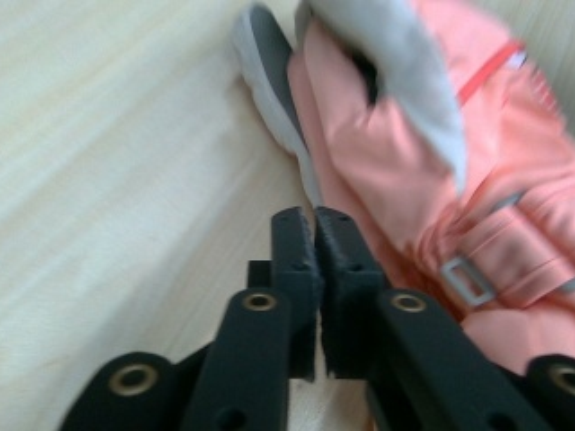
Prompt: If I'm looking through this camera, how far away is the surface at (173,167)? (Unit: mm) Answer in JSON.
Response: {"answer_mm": 175}

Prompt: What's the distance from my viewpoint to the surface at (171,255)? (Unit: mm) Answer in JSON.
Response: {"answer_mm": 159}

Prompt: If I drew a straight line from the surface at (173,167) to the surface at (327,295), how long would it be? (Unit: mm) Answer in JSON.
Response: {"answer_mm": 115}

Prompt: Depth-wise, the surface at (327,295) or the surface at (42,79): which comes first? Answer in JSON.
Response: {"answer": "surface at (327,295)"}

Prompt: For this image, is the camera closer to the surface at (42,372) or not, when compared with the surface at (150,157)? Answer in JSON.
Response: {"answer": true}

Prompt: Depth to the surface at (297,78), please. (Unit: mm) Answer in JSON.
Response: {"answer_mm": 174}

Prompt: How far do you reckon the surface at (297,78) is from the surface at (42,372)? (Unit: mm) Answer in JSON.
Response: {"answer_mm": 153}

